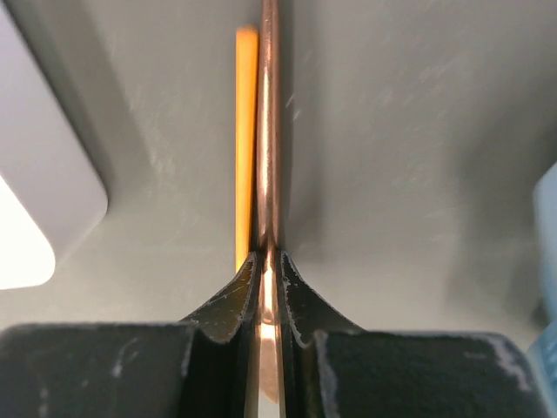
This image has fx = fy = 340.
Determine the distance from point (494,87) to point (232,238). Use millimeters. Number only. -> 110
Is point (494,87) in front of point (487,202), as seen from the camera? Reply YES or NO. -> YES
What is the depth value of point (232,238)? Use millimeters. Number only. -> 148
